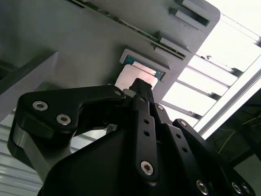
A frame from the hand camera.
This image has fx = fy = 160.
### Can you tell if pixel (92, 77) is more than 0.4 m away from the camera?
no

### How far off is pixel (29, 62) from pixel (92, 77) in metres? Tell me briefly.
Around 0.071 m.

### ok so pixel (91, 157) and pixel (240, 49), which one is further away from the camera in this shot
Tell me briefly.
Probably pixel (240, 49).

